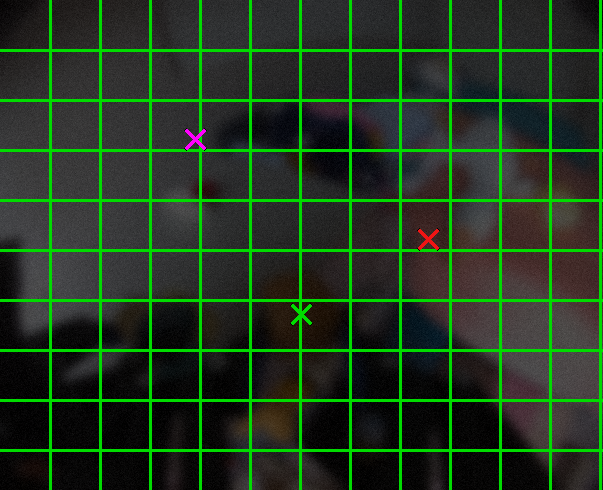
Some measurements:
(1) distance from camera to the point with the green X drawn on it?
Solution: About 103 millimetres
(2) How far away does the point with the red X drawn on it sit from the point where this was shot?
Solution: About 638 millimetres
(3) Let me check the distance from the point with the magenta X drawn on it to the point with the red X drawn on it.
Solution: About 695 millimetres
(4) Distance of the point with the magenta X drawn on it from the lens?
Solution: About 556 millimetres
